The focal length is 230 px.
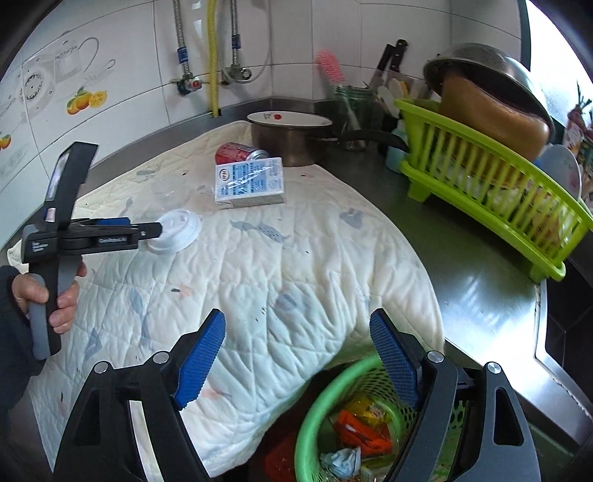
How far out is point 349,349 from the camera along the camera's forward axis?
10.49 inches

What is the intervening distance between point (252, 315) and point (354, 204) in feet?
0.787

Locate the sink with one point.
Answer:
(563, 333)

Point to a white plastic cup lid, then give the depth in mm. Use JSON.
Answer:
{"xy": [174, 229], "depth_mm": 299}

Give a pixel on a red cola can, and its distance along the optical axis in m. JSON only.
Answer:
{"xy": [237, 151], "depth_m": 0.372}

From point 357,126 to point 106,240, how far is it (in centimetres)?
56.6

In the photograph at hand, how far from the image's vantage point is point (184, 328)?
215mm

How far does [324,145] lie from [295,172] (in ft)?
0.303

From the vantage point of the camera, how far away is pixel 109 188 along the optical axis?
1.208 feet

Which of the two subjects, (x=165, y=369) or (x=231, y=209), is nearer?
(x=165, y=369)

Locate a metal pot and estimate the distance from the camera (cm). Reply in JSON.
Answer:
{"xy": [292, 137], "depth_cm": 39.6}

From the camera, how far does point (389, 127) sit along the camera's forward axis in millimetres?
479

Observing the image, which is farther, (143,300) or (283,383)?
(143,300)

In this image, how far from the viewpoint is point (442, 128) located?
25.6 cm

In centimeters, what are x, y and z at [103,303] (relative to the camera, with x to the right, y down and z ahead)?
(-27.0, 7.2, 23.0)

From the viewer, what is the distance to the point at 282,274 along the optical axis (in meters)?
0.264

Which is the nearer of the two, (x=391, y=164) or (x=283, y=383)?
(x=283, y=383)

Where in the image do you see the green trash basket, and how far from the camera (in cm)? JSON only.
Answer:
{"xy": [315, 419], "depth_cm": 20.9}

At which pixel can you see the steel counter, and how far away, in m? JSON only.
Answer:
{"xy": [478, 296], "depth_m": 0.237}

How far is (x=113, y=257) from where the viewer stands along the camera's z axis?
0.289m

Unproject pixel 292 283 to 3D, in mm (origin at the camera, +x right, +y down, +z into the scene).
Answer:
(-4, 35, 254)

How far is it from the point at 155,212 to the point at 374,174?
17.73 inches

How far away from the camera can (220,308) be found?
0.232 meters
